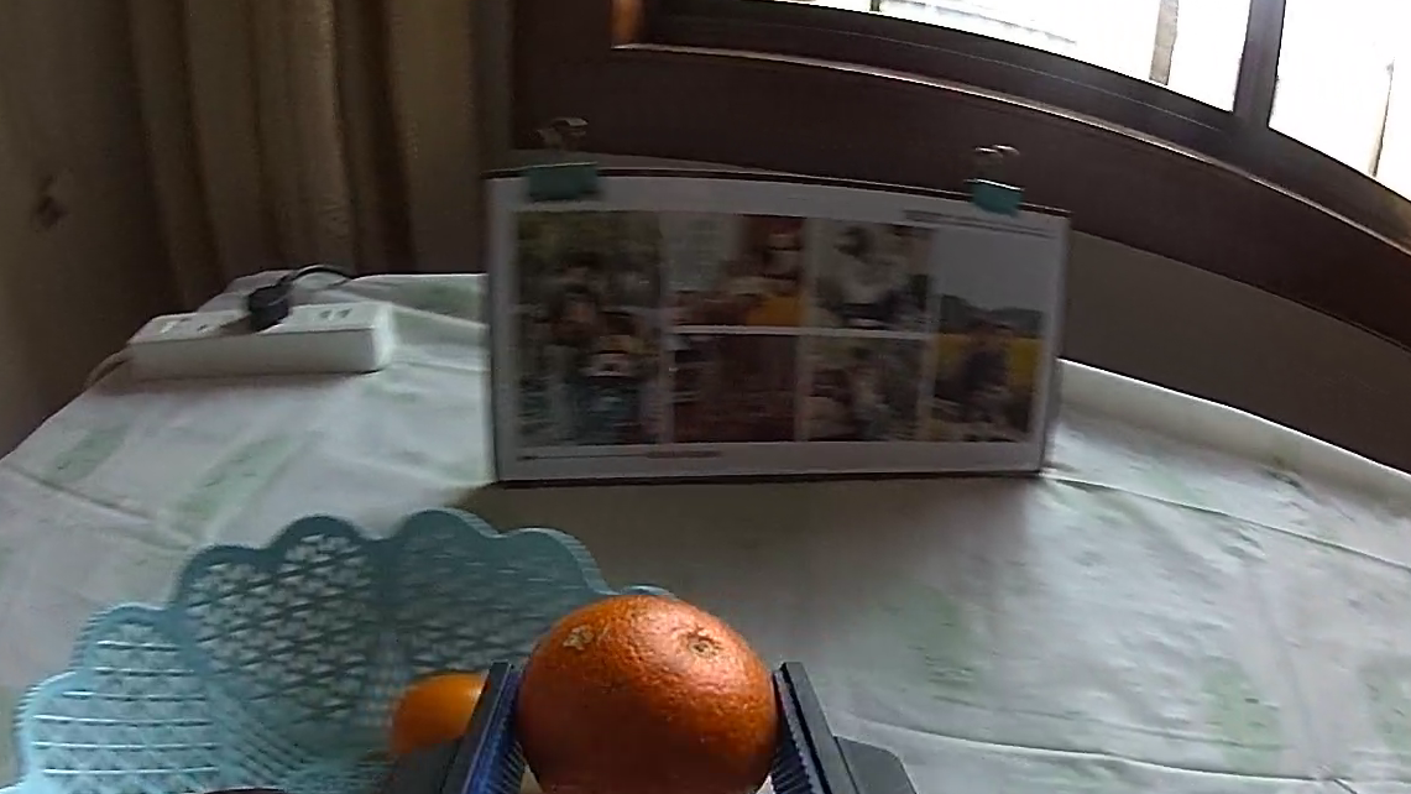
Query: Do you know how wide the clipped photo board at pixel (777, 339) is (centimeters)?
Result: 14.0
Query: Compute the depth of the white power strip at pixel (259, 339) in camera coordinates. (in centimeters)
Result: 42.7
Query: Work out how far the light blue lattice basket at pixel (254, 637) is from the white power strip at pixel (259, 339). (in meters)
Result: 0.267
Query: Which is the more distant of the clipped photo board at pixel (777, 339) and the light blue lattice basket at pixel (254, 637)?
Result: clipped photo board
